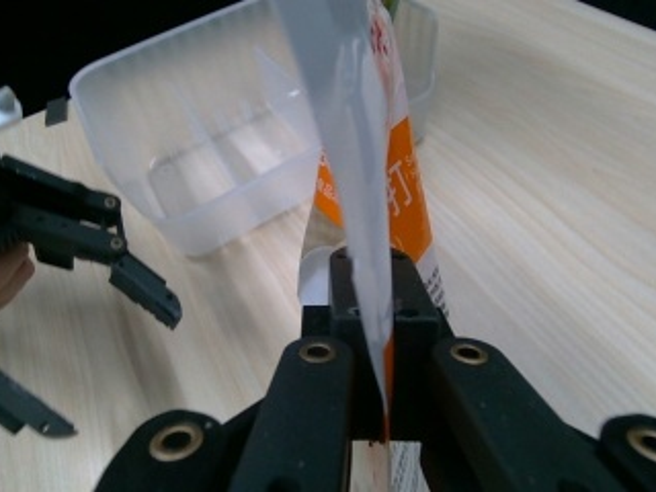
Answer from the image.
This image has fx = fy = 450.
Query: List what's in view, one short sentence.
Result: A black gripper holding an orange and white packet, a clear divided plastic bin, a second black gripper, part of a hand, and a light wood-grain tabletop.
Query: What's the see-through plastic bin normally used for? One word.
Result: Storage
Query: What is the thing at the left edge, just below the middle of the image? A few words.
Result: Another black robotic gripper
Query: Find the depth of the container at pixel (195, 132). I need it in millimetres.
Result: Roughly 387 millimetres from the viewpoint.
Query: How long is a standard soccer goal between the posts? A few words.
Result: About 7.32 metres
